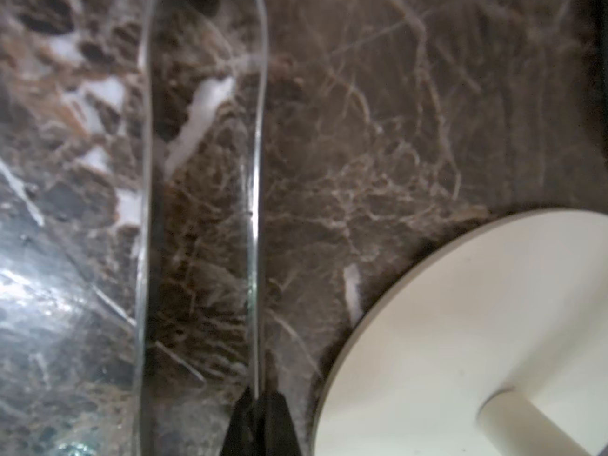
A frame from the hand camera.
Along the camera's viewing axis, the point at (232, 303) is 0.082 m out.
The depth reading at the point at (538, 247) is 0.103 m.
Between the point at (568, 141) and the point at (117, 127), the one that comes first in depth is the point at (117, 127).
